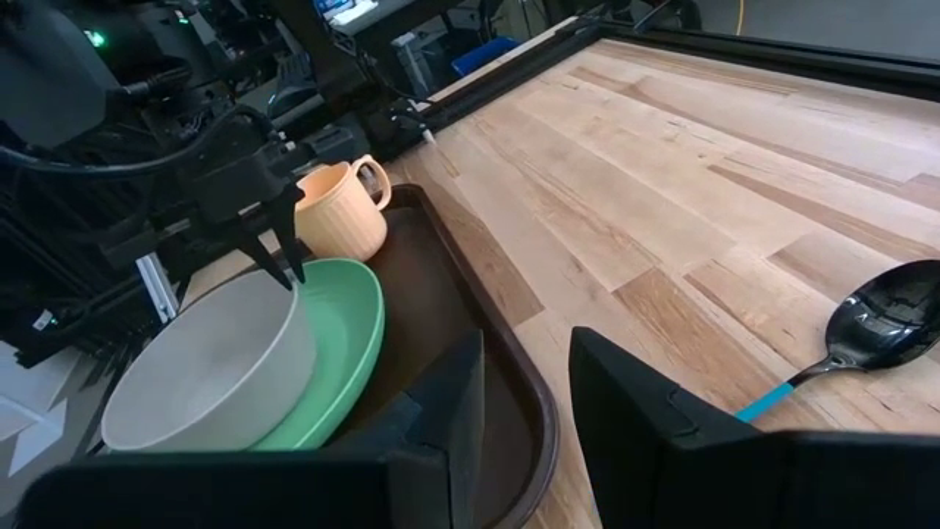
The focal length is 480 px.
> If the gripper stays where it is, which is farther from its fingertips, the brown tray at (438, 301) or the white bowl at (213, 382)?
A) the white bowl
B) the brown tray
A
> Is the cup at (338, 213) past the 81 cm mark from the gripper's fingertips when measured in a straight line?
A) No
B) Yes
A
